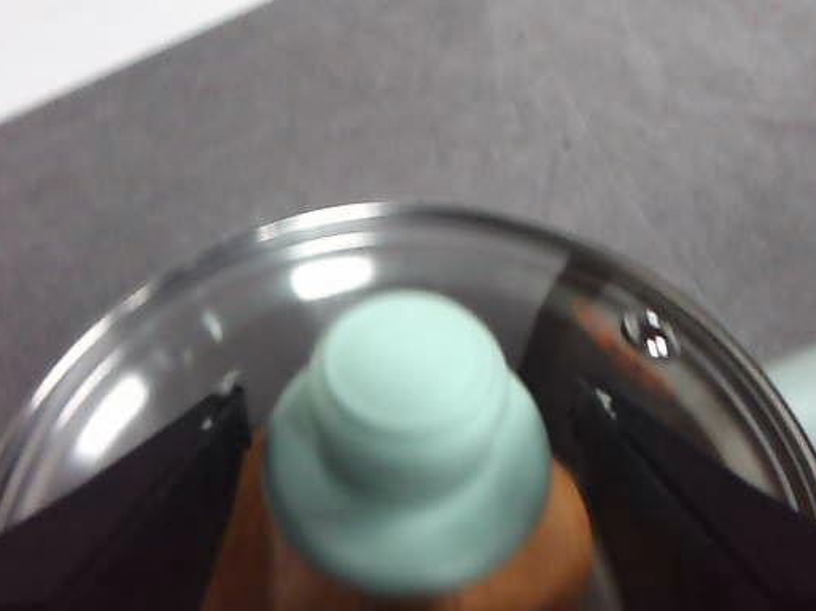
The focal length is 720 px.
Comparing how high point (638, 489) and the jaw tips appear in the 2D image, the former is lower.
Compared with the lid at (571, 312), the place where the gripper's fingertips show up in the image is lower.
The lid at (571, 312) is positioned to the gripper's right.
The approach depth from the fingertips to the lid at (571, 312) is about 0.065 metres.
